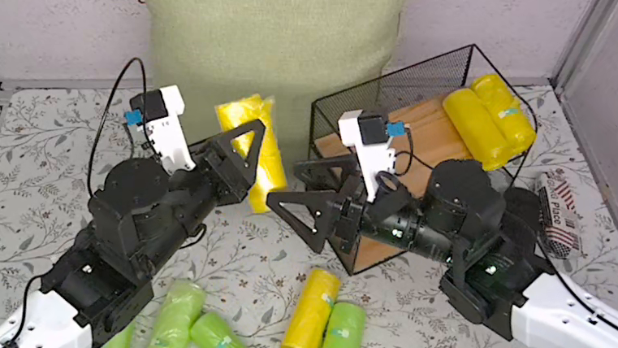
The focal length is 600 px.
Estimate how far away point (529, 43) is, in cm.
121.7
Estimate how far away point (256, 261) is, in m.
0.990
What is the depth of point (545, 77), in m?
1.276
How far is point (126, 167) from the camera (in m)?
0.544
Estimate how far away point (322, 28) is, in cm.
88.3
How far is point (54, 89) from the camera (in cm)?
125.8
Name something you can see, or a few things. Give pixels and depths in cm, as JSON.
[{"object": "yellow roll upright", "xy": [316, 293], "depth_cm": 90.9}, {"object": "green roll", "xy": [342, 337], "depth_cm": 86.3}]
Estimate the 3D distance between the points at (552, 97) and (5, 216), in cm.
107.3
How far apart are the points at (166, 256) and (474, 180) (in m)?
0.302
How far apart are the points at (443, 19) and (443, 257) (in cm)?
68.7
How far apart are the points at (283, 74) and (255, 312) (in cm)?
36.8
